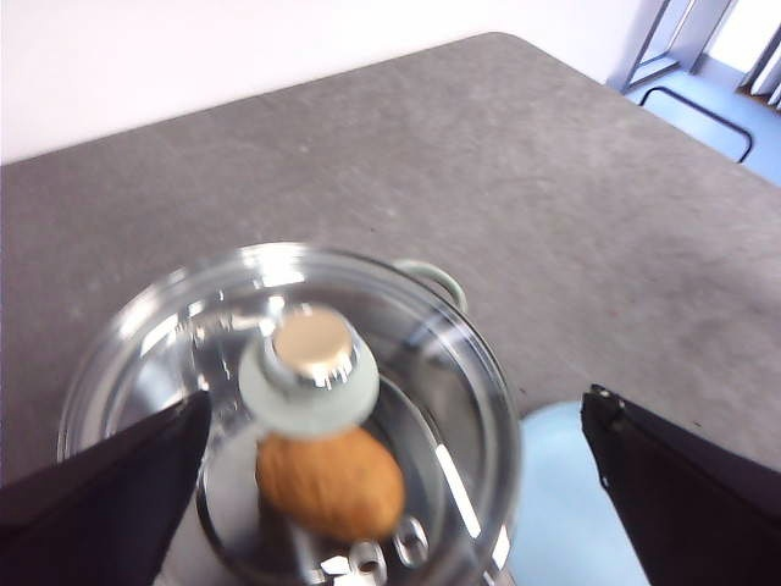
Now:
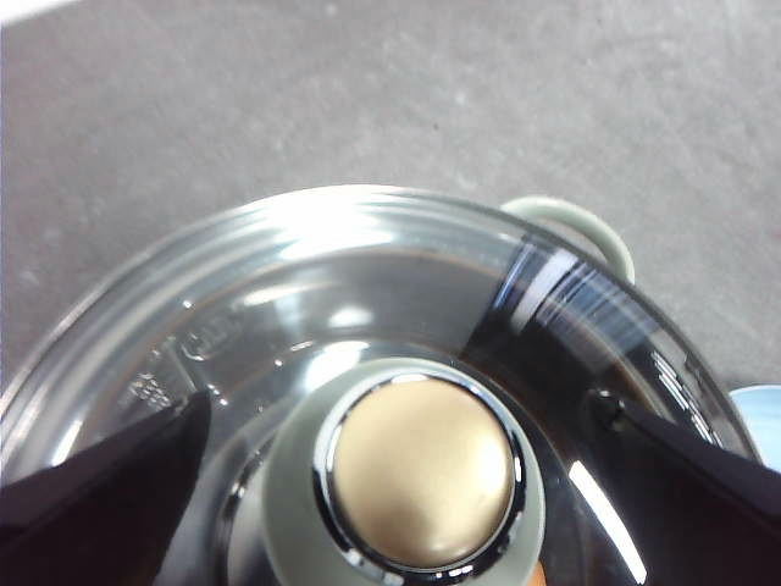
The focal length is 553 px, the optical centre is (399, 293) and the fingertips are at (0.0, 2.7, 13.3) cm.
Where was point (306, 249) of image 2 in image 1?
[269, 282]
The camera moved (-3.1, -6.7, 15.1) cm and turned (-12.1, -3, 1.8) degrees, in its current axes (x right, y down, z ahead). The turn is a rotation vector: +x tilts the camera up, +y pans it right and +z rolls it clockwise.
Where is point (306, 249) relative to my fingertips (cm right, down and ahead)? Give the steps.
Match in image 1: (269, 282)
Lens distortion: small
Corrected for the turn = (269, 282) rotated by (12.1, 3, -1.8) degrees = (294, 167)
Shift in y = 167 - 249 = -82 px
Pixels from centre = 167 - 293 = -126 px
Depth = (focal length * move down - pixels from centre * move ahead) / shift = (553 * (-6.7) - (-126) * 15.1) / (-82) = (-3705.1 - (-1902.6)) / (-82) = -1802.5 / (-82) = 22.0 cm
Right of the camera = (x - centre x) * depth / focal length = (306 - 399) * 22.0 / 553 = -3.7 cm
Down from the camera = (y - centre y) * depth / focal length = (249 - 293) * 22.0 / 553 = -1.8 cm
Offset = (right, down, depth) - fingertips = (-3.7, -1.8, 22.0) - (0.0, 2.7, 13.3) = (-3.7, -4.5, 8.7) cm
Between the fingers? no
